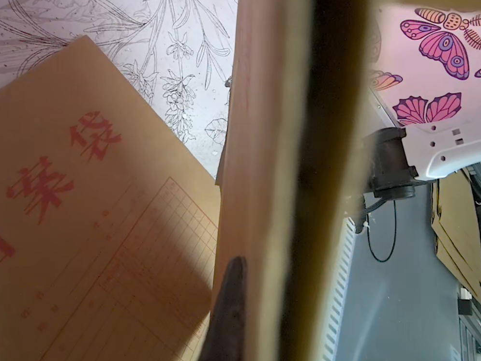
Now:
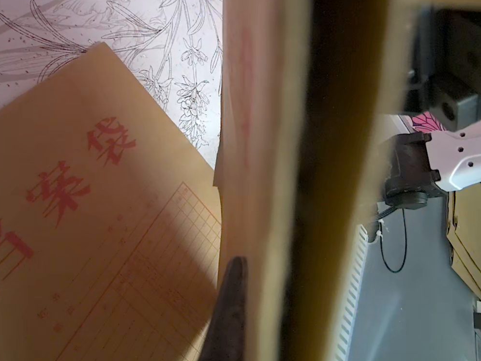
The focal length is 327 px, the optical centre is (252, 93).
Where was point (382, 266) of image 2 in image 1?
[369, 256]
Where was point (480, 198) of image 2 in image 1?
[463, 188]
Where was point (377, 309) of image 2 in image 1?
[365, 299]
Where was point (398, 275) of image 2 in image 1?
[385, 264]
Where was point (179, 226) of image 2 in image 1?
[167, 221]
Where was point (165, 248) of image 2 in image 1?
[153, 243]
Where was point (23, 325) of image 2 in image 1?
[5, 325]
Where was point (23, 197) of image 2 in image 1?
[3, 194]
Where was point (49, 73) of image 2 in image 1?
[29, 67]
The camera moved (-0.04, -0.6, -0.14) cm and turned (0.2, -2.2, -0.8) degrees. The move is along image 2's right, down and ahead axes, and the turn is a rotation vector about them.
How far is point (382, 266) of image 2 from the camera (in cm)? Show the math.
Same point in image 1: (369, 256)
Lens distortion: small, but non-square pixels can throw off triangulation
Depth by eye ≈ 54.0 cm
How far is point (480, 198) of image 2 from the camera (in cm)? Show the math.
Same point in image 1: (463, 188)
Lens distortion: small, but non-square pixels can throw off triangulation
Depth by eye ≈ 95.2 cm
